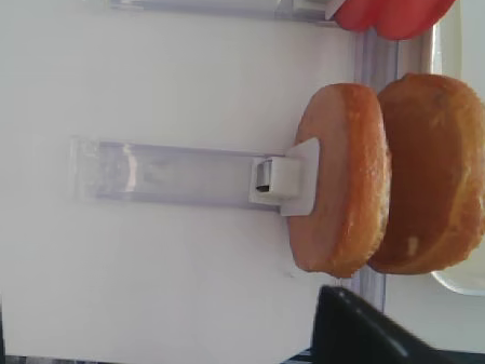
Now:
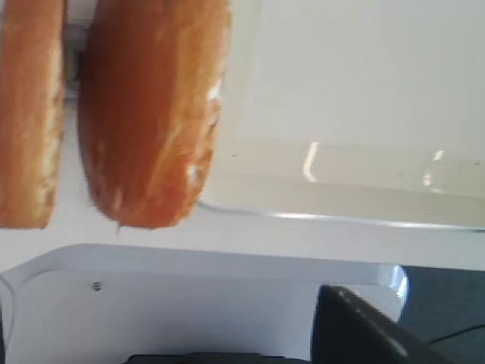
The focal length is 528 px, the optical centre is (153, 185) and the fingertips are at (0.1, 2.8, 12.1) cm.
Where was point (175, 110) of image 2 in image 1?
[464, 157]
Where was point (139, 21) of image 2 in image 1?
[409, 123]
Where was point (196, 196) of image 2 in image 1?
out of view
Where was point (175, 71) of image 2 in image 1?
[458, 134]
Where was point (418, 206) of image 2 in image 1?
out of view
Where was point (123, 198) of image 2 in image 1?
[419, 241]
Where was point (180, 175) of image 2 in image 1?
[475, 204]
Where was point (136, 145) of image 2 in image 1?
[428, 195]
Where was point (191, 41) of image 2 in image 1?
[466, 116]
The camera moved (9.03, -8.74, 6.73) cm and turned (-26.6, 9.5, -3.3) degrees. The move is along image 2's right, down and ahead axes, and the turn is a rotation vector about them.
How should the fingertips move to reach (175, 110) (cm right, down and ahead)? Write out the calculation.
Match in image 1: (464, 157)
Lens distortion: small
With the camera's turn undone = (464, 157) rotated by (26.6, -9.5, 3.3) degrees = (395, -83)
Shift in x = 395 − 175 = 220 px
Pixels from centre = 395 − 153 = 242 px
Depth = (focal length × move right − pixels from centre × move ahead) ÷ shift = (528 × 9.03 − 242 × 6.73) ÷ 220 = (4767.84 − 1628.66) ÷ 220 = 3139.18 ÷ 220 = 14.3 cm
Right of the camera = (x − centre x) × depth ÷ focal length = (175 − 153) × 14.3 ÷ 528 = 0.6 cm
Down from the camera = (y − centre y) × depth ÷ focal length = (110 − 185) × 14.3 ÷ 528 = -2.0 cm
From the fingertips = (right, down, depth) − fingertips = (0.6, -2.0, 14.3) − (0.1, 2.8, 12.1) = (0.5, -4.8, 2.2) cm
Between the fingers? no
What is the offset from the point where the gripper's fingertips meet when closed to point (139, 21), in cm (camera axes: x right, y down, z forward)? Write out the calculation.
Match in image 1: (409, 123)
Lens distortion: small
With the camera's turn undone = (409, 123) rotated by (26.6, -9.5, 3.3) degrees = (351, -131)
Shift in x = 351 − 139 = 212 px
Pixels from centre = 351 − 153 = 198 px
Depth = (focal length × move right − pixels from centre × move ahead) ÷ shift = (528 × 9.03 − 198 × 6.73) ÷ 212 = (4767.84 − 1332.54) ÷ 212 = 3435.3 ÷ 212 = 16.2 cm
Right of the camera = (x − centre x) × depth ÷ focal length = (139 − 153) × 16.2 ÷ 528 = -0.4 cm
Down from the camera = (y − centre y) × depth ÷ focal length = (21 − 185) × 16.2 ÷ 528 = -5.0 cm
From the fingertips = (right, down, depth) − fingertips = (-0.4, -5.0, 16.2) − (0.1, 2.8, 12.1) = (-0.5, -7.8, 4.1) cm
Between the fingers? no
